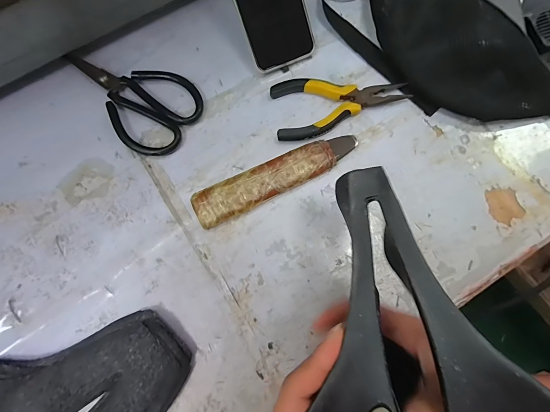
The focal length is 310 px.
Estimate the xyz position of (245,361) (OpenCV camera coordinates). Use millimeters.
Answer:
(-29, 155, 307)

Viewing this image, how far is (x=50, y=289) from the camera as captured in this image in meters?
0.319

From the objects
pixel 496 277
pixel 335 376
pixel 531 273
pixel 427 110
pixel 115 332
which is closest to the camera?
pixel 335 376

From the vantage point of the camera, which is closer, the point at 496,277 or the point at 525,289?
the point at 496,277

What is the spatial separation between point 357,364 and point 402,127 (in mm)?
269

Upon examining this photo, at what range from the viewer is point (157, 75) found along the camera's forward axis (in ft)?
1.197

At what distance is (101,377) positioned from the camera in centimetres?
28.3

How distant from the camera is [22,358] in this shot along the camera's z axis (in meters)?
0.300

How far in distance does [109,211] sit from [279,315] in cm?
21.5

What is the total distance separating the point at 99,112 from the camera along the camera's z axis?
35.0 cm

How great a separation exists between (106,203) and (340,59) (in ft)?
1.050

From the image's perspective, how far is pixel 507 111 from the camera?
35.5 centimetres

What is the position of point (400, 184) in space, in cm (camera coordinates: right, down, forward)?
(14.0, -2.4, 34.5)

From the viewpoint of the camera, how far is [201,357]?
12.11 inches

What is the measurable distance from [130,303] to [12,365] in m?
0.116

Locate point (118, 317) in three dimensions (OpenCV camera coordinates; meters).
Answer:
(-0.160, 0.113, 0.314)

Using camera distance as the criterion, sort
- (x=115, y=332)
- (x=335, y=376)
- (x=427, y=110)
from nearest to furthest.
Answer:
1. (x=335, y=376)
2. (x=115, y=332)
3. (x=427, y=110)

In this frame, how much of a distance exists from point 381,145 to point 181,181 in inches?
9.06

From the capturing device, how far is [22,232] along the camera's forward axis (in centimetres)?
33.0

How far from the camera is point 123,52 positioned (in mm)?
370

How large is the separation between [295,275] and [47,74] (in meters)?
0.375

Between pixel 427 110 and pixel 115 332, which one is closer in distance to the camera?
pixel 115 332
